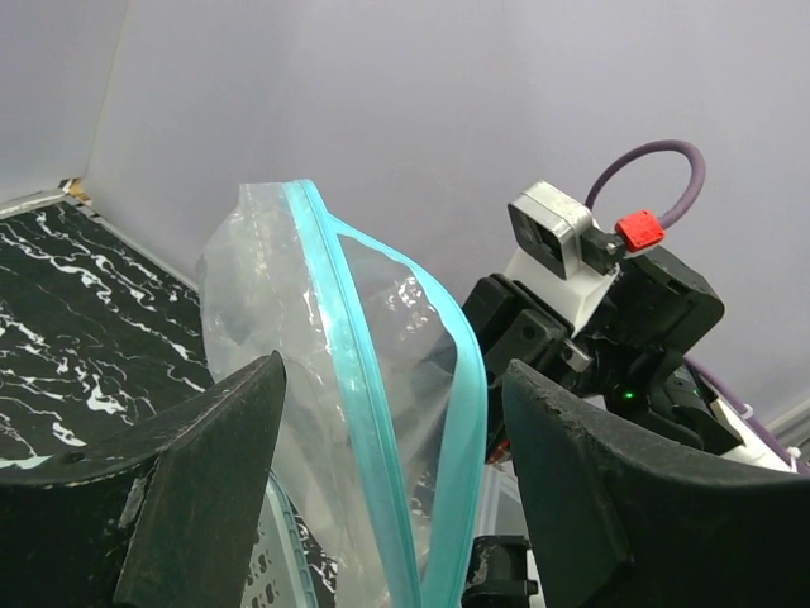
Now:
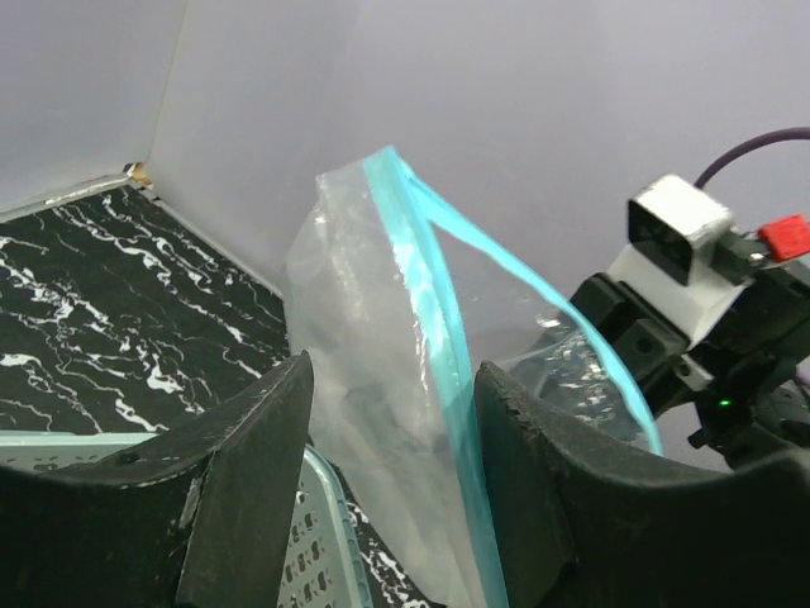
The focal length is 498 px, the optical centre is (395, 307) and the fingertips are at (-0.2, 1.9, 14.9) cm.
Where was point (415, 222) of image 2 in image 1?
[324, 233]
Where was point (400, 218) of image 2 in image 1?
[312, 230]
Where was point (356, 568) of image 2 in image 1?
[302, 577]
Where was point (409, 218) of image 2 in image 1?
[319, 230]
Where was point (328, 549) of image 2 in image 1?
[275, 560]
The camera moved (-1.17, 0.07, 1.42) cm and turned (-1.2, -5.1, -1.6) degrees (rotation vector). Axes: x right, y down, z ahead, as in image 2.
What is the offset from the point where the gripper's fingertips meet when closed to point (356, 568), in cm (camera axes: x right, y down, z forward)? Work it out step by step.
Same point in image 1: (302, 577)
Lens distortion: small
With the camera's turn undone = (302, 577) rotated by (1.2, 5.1, 1.6) degrees = (341, 558)
Parallax in x = 341 - 356 = -15 px
Pixels from centre = 341 - 395 = -54 px
Depth = (focal length * move right - pixels from centre * move ahead) / parallax = (498 * (-1.17) - (-54) * 1.42) / (-15) = (-582.66 - (-76.68)) / (-15) = -505.98 / (-15) = 33.7 cm
Right of the camera: about -2.7 cm
Down from the camera: about 17.8 cm
Offset = (right, down, depth) - fingertips = (-2.7, 17.8, 33.7) - (-0.2, 1.9, 14.9) = (-2.5, 15.9, 18.8) cm
Is that point where the fingertips would close? no
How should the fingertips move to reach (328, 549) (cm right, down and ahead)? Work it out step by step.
Same point in image 1: (275, 560)
Lens distortion: small
With the camera's turn undone = (275, 560) rotated by (1.2, 5.1, 1.6) degrees = (315, 540)
Parallax in x = 315 - 328 = -13 px
Pixels from centre = 315 - 395 = -80 px
Depth = (focal length * move right - pixels from centre * move ahead) / parallax = (498 * (-1.17) - (-80) * 1.42) / (-13) = (-582.66 - (-113.6)) / (-13) = -469.06 / (-13) = 36.1 cm
Right of the camera: about -4.9 cm
Down from the camera: about 17.7 cm
Offset = (right, down, depth) - fingertips = (-4.9, 17.7, 36.1) - (-0.2, 1.9, 14.9) = (-4.7, 15.8, 21.2) cm
Is that point where the fingertips would close? no
